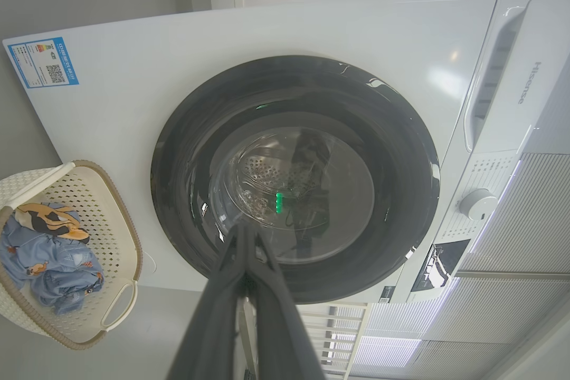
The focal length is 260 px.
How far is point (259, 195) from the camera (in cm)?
53.0
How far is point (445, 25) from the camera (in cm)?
31.1
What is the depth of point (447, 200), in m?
0.443
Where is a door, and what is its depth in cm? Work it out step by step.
Position in the image: (390, 174)
Opposite edges: (158, 137), (432, 215)
Apparent span = sqrt((432 - 158)**2 + (215 - 137)**2) = 285 px
Actual span ~ 45.1 cm
Depth = focal length * actual span / apparent span = 260 * 45.1 / 285 = 41.1 cm
